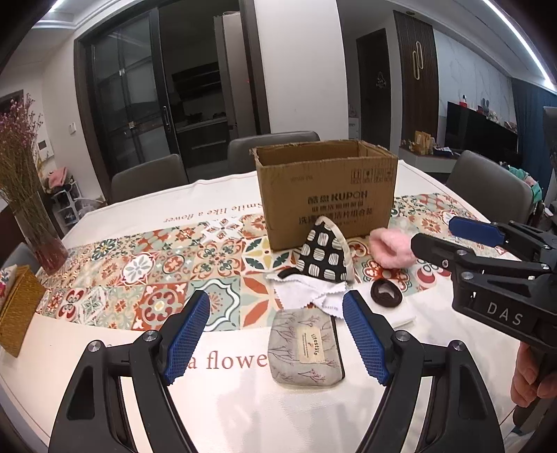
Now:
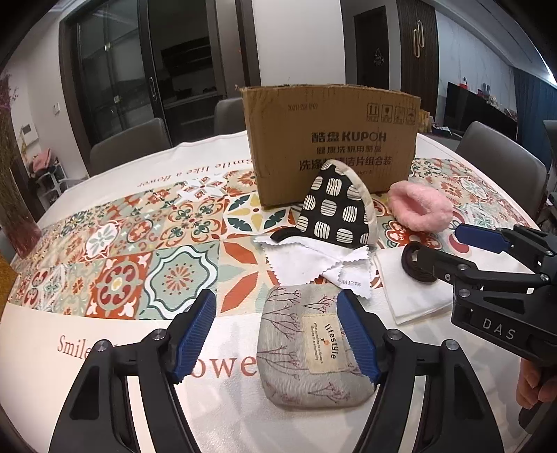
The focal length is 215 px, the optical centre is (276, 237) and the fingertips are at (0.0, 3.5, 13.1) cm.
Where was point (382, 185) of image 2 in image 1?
[365, 230]
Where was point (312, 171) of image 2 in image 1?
[308, 225]
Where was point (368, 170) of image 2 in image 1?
[353, 220]
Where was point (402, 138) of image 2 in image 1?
[382, 192]
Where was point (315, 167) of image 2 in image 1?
[311, 221]
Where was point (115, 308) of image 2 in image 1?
[160, 324]
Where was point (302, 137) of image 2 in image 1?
[300, 200]
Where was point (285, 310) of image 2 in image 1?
[285, 324]
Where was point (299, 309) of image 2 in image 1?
[295, 324]
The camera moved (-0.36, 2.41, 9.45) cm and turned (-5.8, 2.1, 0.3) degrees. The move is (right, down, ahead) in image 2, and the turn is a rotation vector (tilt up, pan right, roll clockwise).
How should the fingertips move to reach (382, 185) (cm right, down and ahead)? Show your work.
Match in image 1: (365, 230)
Lens distortion: too large to triangulate
Estimated depth ≈ 28.0 cm
Right of the camera ≈ 15.6 cm
Down from the camera ≈ -7.5 cm
Offset = (right, down, depth) - fingertips = (15.6, -7.5, 28.0) - (0.0, 3.5, 13.1) = (15.6, -11.0, 14.9) cm
Would closing now pinch that exact spot? no
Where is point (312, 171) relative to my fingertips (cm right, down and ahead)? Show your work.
Match in image 1: (308, 225)
Lens distortion: too large to triangulate
Estimated depth ≈ 25.2 cm
Right of the camera ≈ 4.4 cm
Down from the camera ≈ -8.0 cm
Offset = (right, down, depth) - fingertips = (4.4, -8.0, 25.2) - (0.0, 3.5, 13.1) = (4.4, -11.5, 12.1) cm
Would closing now pinch that exact spot? no
